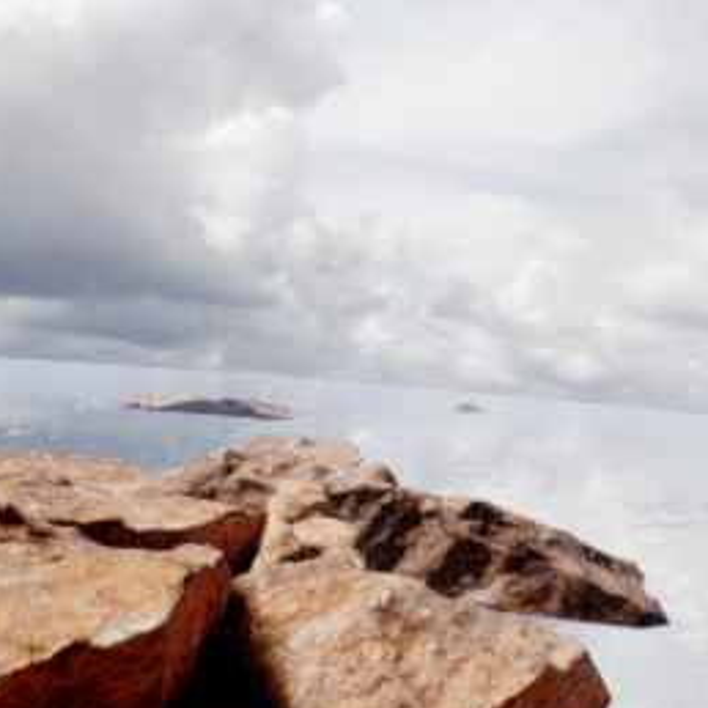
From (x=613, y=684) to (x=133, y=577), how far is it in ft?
134

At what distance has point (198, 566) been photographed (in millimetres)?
51901

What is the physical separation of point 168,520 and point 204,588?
2790 centimetres

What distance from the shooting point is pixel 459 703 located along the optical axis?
49573 mm

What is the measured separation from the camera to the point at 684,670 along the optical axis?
73398 mm

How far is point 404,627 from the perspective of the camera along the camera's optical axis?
192 feet

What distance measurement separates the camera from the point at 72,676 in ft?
135

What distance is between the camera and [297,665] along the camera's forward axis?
5748 centimetres

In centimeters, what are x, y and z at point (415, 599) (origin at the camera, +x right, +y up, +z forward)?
(461, -1680, 6072)

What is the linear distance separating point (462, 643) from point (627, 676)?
2217 cm

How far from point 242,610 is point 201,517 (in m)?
15.0

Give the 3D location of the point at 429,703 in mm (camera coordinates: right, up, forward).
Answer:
(4614, -19846, 50674)

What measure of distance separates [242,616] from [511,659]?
20906 mm

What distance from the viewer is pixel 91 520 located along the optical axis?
7243 cm

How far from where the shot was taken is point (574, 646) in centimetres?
5438

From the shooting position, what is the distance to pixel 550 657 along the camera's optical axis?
176 feet

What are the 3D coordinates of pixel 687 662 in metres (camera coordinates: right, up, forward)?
(29.33, -26.88, 75.45)
